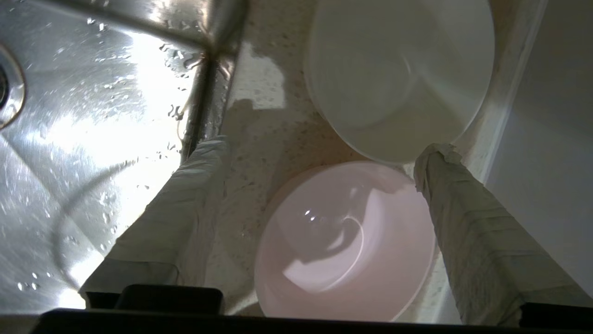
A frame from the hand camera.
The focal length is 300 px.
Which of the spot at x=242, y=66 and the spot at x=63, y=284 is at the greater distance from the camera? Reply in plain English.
Probably the spot at x=63, y=284.

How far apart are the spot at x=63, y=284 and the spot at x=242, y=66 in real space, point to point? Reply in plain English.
I'd say 37.1 centimeters.

